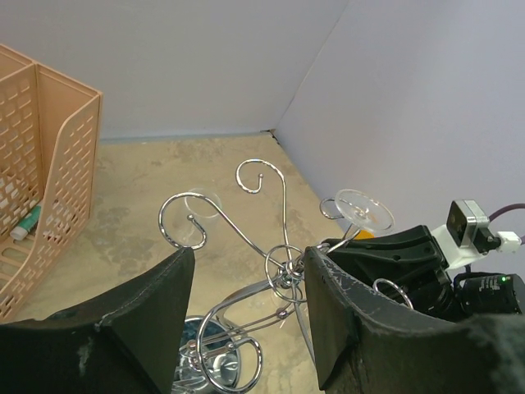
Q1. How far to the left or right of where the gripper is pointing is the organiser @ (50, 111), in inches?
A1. 11.0 to the left

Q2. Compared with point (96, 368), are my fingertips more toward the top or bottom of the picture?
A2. top

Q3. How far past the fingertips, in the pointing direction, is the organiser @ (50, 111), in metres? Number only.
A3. 0.293

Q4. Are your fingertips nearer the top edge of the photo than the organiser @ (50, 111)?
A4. no

